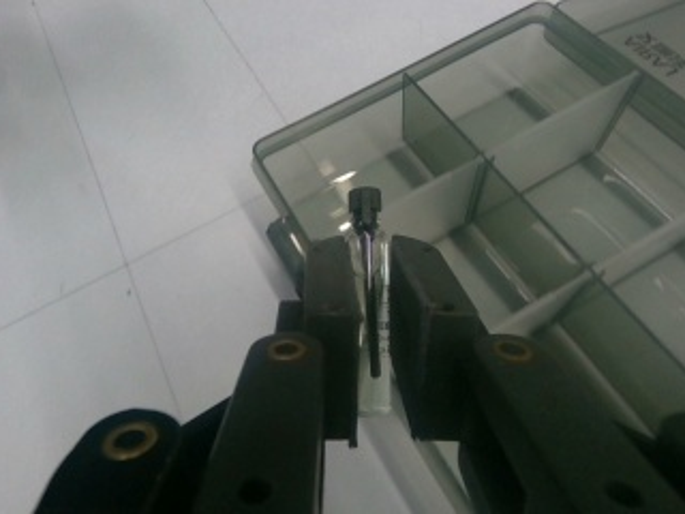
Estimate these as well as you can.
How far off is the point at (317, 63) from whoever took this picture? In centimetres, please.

23.8 centimetres

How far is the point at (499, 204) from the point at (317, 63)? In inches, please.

5.1 inches

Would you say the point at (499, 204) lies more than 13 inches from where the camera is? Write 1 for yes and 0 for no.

0

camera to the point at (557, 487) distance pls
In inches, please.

1.9 inches

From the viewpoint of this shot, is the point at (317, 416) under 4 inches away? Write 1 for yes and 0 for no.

1

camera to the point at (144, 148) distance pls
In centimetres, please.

22.4 centimetres

